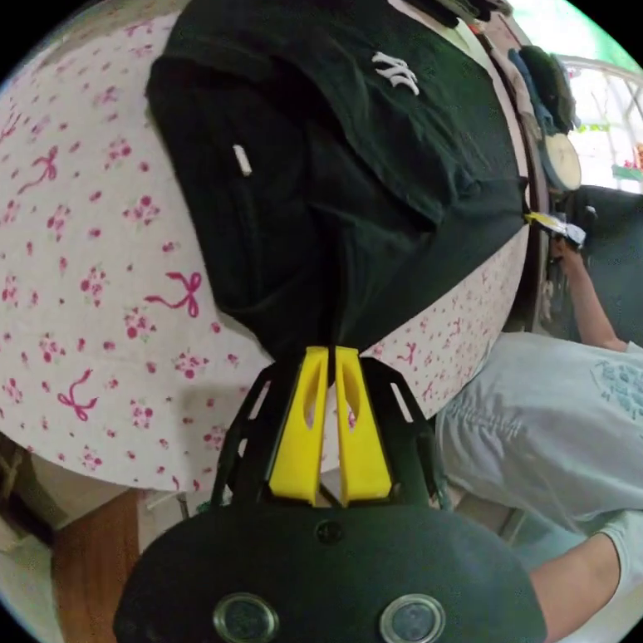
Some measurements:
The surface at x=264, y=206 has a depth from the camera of 0.150 m.
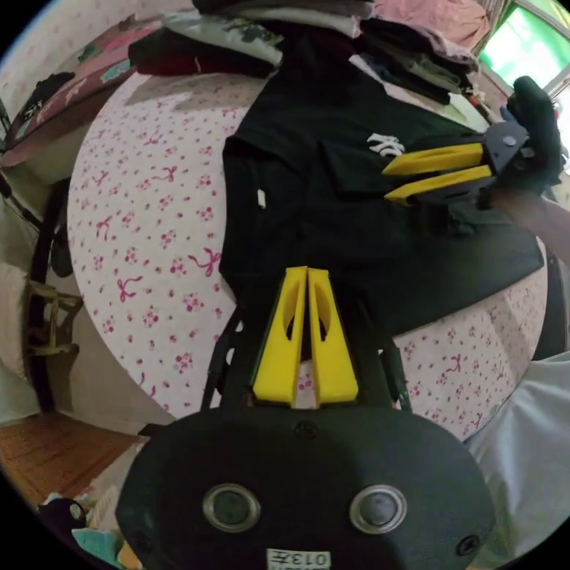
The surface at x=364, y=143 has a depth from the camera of 0.268 m.
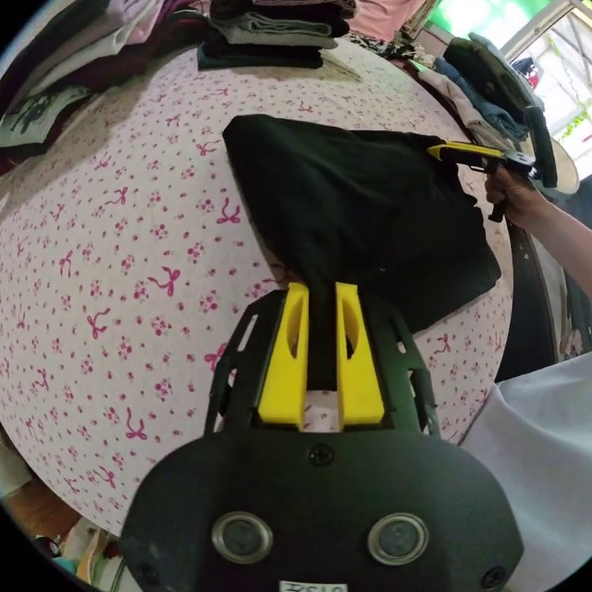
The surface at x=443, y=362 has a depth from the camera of 0.247 m.
